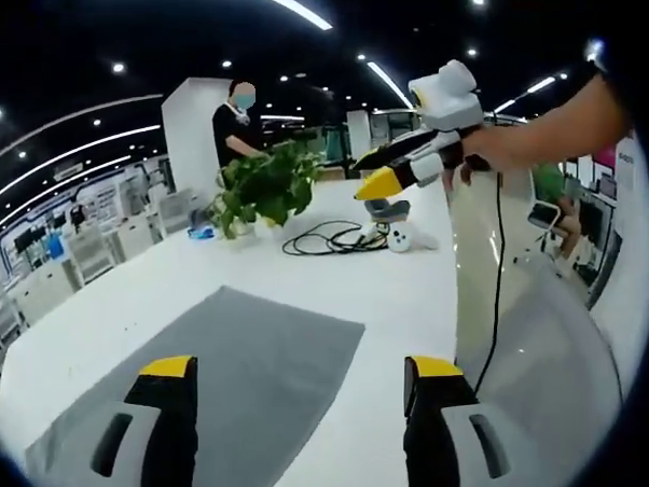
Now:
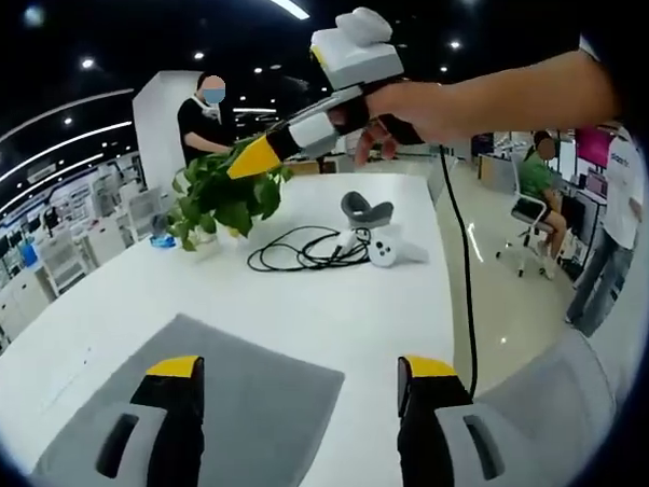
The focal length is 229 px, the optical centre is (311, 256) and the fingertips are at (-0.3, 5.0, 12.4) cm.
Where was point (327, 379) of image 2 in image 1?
[350, 330]
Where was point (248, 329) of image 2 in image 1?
[284, 296]
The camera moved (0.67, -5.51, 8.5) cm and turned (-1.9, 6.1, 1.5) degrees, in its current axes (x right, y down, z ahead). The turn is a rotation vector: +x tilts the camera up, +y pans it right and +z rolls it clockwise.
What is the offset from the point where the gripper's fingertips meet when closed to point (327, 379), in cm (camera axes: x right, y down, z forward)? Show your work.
Match in image 1: (350, 330)
Lens distortion: too large to triangulate
Depth ~ 26.4 cm
Right of the camera ~ 2.0 cm
Down from the camera ~ 16.0 cm
Offset = (right, down, depth) - fingertips = (2.0, 16.0, 26.4) - (-0.3, 5.0, 12.4) = (2.3, 11.0, 14.0) cm
Is that point where the fingertips would close? no
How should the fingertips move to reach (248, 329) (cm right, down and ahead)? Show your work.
Match in image 1: (284, 296)
Lens distortion: too large to triangulate
Depth ~ 35.9 cm
Right of the camera ~ -10.5 cm
Down from the camera ~ 12.2 cm
Offset = (right, down, depth) - fingertips = (-10.5, 12.2, 35.9) - (-0.3, 5.0, 12.4) = (-10.2, 7.2, 23.5) cm
Is that point where the fingertips would close? no
